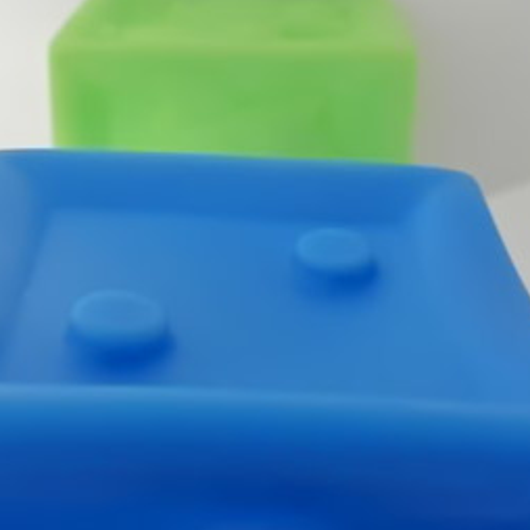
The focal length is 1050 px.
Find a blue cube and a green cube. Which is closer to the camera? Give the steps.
Blue cube: at (30, 430), depth ≈ 7.0 cm
Green cube: at (211, 67), depth ≈ 15.0 cm
Depths: 7.0 < 15.0
Answer: blue cube
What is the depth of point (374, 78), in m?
0.15
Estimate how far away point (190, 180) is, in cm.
10.4
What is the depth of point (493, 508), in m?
0.07
